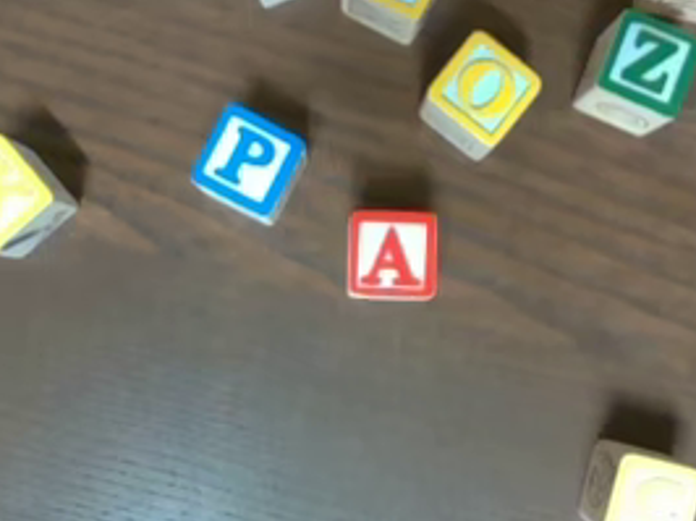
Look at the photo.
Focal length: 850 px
the green-lettered cube at pixel (644,61) measured width:
3.4 cm
the yellow cube at pixel (3,197) camera depth:
28.6 cm
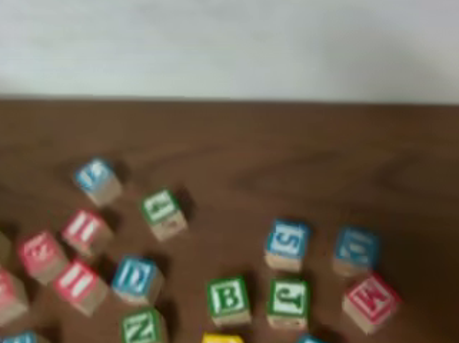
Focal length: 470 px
the green-lettered cube at pixel (228,299) camera depth:
36.4 cm
